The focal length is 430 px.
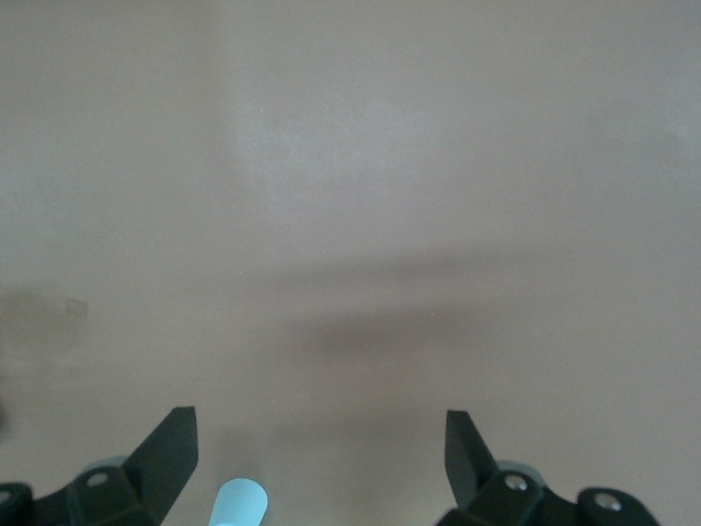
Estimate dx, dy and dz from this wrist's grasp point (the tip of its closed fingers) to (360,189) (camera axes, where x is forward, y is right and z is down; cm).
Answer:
(39.2, 2.1, -15.9)

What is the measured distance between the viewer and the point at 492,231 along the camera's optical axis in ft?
1.85

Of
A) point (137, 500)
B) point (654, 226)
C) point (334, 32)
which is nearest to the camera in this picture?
point (137, 500)

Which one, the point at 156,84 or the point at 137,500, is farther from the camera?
the point at 156,84

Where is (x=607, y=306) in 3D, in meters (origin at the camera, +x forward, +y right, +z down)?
(0.579, 0.350, 0.057)

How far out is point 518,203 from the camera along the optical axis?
558 millimetres

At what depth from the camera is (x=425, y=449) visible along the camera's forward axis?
0.61 m

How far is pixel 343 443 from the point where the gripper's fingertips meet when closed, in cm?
49.0

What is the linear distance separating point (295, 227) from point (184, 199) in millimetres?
151

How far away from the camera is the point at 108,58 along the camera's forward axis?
0.53 metres

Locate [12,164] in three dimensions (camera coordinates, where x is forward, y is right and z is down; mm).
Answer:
(552, -448, -131)

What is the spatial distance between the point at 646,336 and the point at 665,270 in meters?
0.10

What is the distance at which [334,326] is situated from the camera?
58.5 cm

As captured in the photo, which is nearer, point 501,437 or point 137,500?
point 137,500

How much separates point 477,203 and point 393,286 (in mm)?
156

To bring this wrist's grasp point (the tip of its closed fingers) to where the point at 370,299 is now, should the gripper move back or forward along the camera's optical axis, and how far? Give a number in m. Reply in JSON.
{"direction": "forward", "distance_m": 0.415}

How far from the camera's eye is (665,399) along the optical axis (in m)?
0.60

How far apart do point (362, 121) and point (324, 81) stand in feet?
0.22

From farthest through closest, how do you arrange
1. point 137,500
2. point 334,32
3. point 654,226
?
1. point 654,226
2. point 334,32
3. point 137,500

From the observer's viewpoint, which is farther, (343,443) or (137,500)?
(343,443)

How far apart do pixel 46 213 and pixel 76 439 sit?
1.079 ft

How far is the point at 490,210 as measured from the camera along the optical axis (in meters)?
0.56

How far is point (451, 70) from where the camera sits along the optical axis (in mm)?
534

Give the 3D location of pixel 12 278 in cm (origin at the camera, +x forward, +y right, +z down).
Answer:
(57.6, -46.8, 1.9)

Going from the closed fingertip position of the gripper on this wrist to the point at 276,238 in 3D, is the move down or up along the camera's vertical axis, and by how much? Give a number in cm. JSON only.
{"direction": "up", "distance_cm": 9.5}

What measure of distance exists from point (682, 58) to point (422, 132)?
0.34 metres

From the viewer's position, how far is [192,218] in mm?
563
